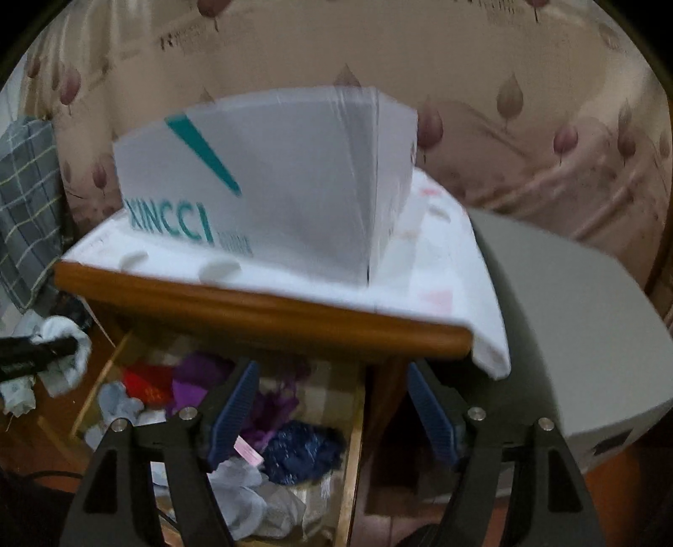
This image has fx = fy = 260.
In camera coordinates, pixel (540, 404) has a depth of 0.137 m.
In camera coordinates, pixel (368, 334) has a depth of 0.149 m.
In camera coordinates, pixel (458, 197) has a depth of 0.459 m.
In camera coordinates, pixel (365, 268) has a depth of 0.150 m.
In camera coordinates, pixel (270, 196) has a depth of 0.136 m.
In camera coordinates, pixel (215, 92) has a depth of 0.373 m.
